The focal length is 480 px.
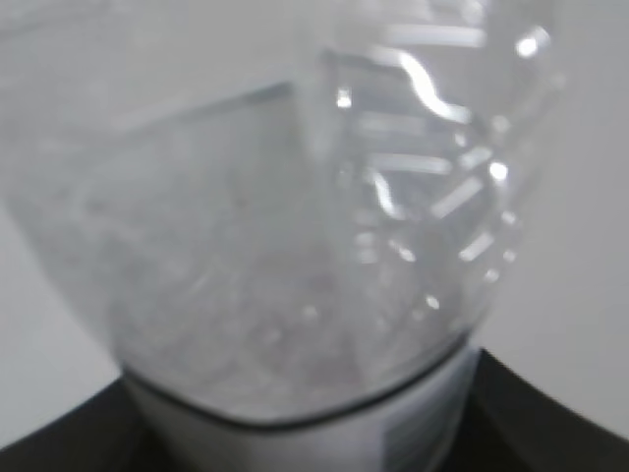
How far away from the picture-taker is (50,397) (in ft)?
0.904

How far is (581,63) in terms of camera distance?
0.336 metres

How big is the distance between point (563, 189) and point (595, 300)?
69 mm

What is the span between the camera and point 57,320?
29.3cm

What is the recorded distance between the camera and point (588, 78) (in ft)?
1.087

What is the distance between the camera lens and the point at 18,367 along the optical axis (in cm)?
25.3

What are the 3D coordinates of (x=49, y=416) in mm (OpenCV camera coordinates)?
(-148, 110, 270)

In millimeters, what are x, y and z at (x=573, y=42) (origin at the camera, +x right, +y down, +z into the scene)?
(182, -125, 345)

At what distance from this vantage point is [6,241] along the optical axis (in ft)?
0.856

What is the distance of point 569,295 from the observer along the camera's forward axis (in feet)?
0.847

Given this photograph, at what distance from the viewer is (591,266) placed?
0.869 ft

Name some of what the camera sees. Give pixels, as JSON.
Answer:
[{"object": "Nongfu Spring water bottle", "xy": [294, 245]}]
